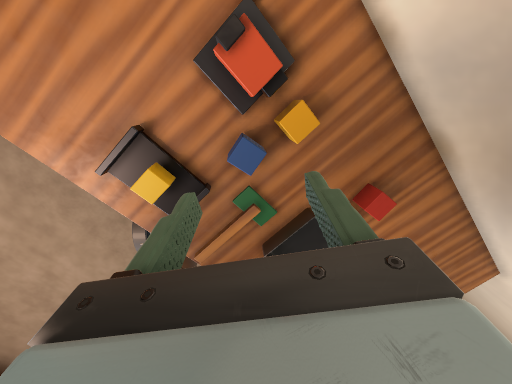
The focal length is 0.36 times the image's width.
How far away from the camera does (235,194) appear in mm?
425

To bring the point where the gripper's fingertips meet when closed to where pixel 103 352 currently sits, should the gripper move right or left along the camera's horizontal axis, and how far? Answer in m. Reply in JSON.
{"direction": "left", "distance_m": 0.032}

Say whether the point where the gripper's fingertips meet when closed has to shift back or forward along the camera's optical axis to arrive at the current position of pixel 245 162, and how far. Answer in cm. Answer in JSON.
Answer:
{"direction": "forward", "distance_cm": 19.5}

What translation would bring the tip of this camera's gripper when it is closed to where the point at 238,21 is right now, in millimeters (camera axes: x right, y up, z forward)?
(-18, 217, 103)

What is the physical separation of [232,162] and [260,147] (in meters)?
0.055

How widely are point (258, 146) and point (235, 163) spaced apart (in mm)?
49

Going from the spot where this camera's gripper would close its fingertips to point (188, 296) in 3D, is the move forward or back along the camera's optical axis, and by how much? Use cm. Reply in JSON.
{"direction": "back", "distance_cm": 9.5}

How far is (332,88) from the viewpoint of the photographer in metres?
0.360

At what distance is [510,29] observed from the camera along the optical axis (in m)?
0.201

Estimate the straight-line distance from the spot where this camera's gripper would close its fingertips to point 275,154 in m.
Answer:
0.260

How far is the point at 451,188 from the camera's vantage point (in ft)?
1.554

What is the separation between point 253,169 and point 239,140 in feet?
0.178

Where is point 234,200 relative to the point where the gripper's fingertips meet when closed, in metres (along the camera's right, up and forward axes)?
(-0.041, -0.016, 0.269)

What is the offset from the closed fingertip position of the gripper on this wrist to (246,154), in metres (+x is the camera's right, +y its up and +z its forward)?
(-0.012, 0.065, 0.189)

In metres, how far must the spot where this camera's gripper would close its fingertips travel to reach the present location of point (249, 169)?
0.205

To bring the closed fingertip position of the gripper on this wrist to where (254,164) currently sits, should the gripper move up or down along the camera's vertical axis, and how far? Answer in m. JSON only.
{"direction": "up", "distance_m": 0.049}

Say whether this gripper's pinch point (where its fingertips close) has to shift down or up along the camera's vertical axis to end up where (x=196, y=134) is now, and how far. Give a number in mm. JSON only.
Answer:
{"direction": "up", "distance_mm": 106}

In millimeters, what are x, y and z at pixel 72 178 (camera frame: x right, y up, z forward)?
(-342, 25, 378)

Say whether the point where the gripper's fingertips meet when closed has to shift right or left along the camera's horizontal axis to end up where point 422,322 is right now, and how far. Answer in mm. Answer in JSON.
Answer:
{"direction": "right", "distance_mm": 38}

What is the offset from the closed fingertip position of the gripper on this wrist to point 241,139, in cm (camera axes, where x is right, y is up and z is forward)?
(-2.0, 8.7, 17.9)
